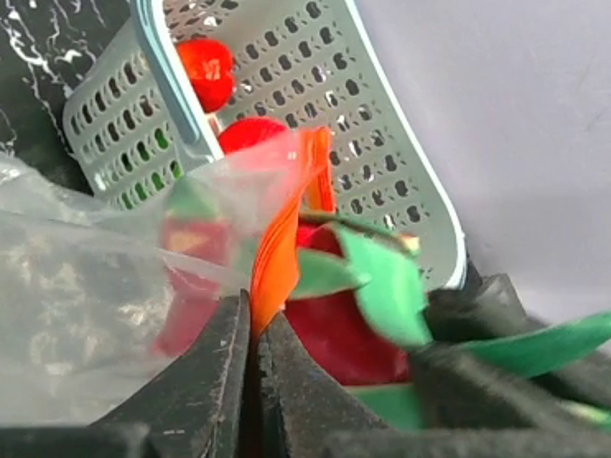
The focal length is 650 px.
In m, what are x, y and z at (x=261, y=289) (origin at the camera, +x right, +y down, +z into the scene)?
(-0.010, 0.013, 0.137)

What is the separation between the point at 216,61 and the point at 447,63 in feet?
1.251

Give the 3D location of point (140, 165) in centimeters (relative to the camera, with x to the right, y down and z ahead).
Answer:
(-10.6, -4.1, 40.9)

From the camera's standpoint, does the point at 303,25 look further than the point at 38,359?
Yes

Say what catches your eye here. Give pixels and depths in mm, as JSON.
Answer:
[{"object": "shiny red toy vegetable", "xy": [346, 336], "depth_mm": 160}]

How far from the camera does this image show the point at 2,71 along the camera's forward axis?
455mm

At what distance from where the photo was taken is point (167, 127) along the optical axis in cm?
38.0

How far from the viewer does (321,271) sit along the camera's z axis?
0.161 m

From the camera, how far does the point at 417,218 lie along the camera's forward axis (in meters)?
0.508

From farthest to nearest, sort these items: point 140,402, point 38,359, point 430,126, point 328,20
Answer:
point 430,126 > point 328,20 > point 38,359 > point 140,402

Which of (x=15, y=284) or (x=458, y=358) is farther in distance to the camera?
(x=15, y=284)

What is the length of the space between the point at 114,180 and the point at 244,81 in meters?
0.165

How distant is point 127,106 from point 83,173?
10.4 centimetres

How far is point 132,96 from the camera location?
1.287 feet

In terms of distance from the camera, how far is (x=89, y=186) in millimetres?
477

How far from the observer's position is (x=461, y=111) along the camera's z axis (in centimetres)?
81.1

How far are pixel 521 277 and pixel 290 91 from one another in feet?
1.545

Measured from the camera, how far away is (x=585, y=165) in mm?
750
